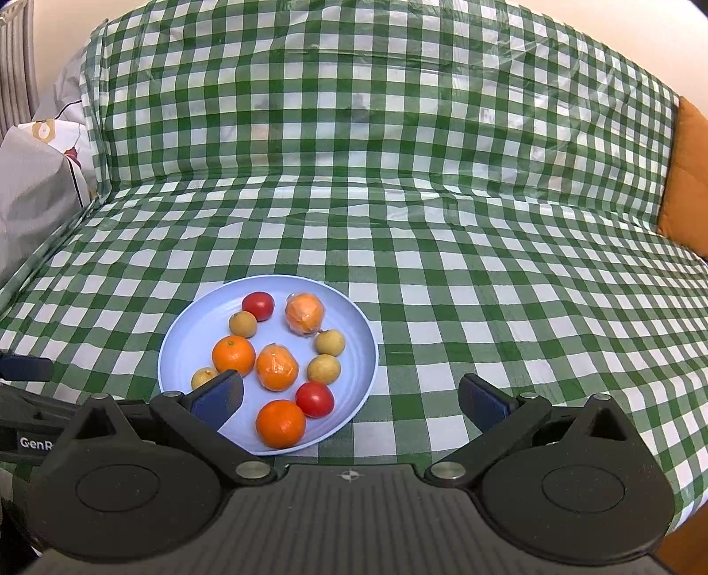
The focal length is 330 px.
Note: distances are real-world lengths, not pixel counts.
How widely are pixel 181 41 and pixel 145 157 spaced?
0.25 m

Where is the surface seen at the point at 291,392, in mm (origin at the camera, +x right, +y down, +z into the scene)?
(-51, 82, 271)

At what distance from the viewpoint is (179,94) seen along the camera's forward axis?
47.6 centimetres

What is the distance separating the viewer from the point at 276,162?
579 millimetres

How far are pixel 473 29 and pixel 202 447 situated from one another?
0.71m

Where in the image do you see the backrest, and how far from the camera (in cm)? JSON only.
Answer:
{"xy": [376, 111], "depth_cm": 53.5}

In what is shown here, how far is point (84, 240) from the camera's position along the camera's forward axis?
41.3cm

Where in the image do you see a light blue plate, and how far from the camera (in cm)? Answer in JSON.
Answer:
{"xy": [186, 327], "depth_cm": 30.1}

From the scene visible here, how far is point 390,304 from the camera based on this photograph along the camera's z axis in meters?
0.37

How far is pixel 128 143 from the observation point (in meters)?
0.51

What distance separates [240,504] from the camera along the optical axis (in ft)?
0.15

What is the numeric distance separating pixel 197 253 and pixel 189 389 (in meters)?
0.22

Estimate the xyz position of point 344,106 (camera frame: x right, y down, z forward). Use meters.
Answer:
(-0.013, -0.345, 0.529)

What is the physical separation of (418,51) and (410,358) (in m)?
0.54

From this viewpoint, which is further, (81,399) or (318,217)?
(318,217)

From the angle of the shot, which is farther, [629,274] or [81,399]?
[629,274]

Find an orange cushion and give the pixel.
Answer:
[684,177]

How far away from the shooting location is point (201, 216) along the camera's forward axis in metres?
0.49

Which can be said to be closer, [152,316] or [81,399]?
[81,399]

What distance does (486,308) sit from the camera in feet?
1.22
